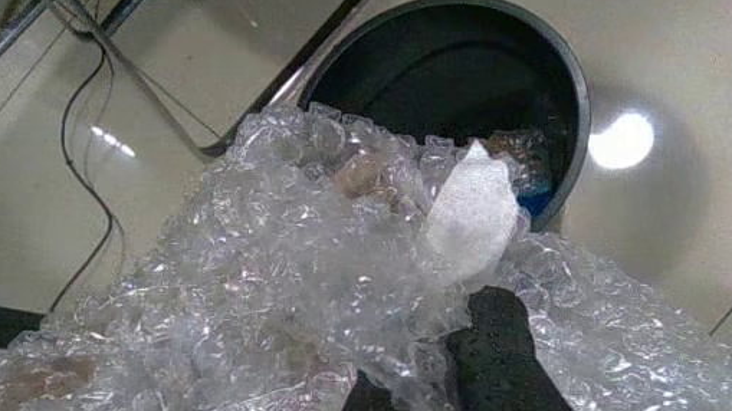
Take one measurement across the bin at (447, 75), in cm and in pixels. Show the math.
Physical size ≈ 23.7 cm
Edge pixels: (357, 28), (585, 148)
Size in the image = √((585 − 357)² + (148 − 28)²) = 258 px
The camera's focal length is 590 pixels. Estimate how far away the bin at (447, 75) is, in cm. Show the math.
Distance from the camera = focal length × physical size / size in the image = 590 × 23.7 / 258 = 54.2 cm
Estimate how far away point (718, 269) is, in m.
0.662
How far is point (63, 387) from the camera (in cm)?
11.4
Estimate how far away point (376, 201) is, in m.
0.097
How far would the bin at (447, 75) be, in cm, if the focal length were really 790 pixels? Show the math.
Distance from the camera = focal length × physical size / size in the image = 790 × 23.7 / 258 = 72.6 cm
